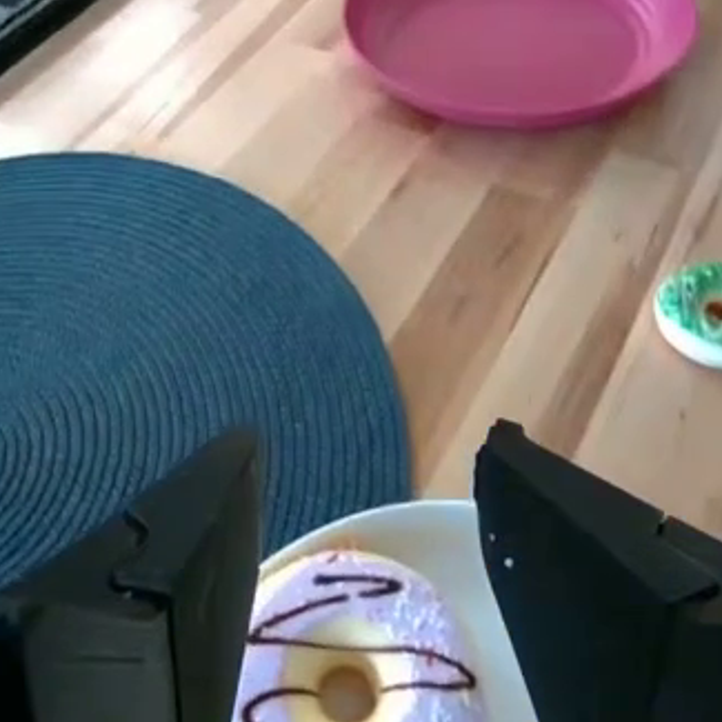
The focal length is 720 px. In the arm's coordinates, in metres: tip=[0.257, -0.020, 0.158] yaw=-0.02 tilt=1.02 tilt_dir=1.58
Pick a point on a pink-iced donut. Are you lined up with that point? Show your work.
Pink-iced donut: at (343, 652)
Spot straight below the gripper: (366, 688)
Gap right in the picture ~ -0.007 m
Gap up in the picture ~ 0.011 m
Picture right, in the arm's axes = (cos(yaw), sin(yaw)) = (cos(-0.02), sin(-0.02)) = (1.000, -0.020)
Picture up, in the arm's axes = (-sin(yaw), cos(yaw)) = (0.020, 1.000)
Move = gap right * picture right + gap up * picture up = -0.007 * (1.000, -0.020) + 0.011 * (0.020, 1.000) = (-0.007, 0.011) m
New position = tip + move = (0.257, -0.020) + (-0.007, 0.011) = (0.250, -0.009) m
Length of the move = sqrt((-0.007)**2 + 0.011**2) = 0.013 m
Lined up (within 0.02 m)? 0.013 < 0.02, so yes
